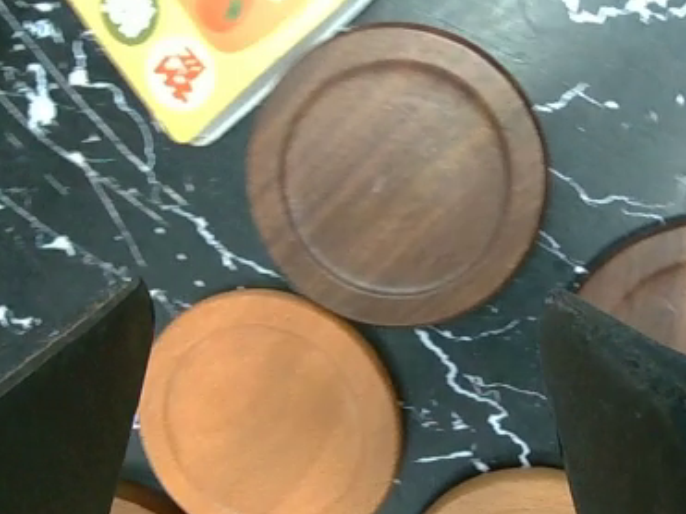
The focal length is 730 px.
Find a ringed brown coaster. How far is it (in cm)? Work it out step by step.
Location: (396, 165)
Endpoints: (396, 26), (396, 324)
Span in the image = 324 - 26 = 298 px
True span ≈ 8.7 cm
Depth = focal length · true span / span in the image = 730 · 8.7 / 298 = 21.3 cm
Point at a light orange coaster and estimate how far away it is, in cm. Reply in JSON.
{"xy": [270, 409], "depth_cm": 23.4}
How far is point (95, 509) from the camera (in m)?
0.121
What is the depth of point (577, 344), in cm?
12.4
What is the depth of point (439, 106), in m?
0.206
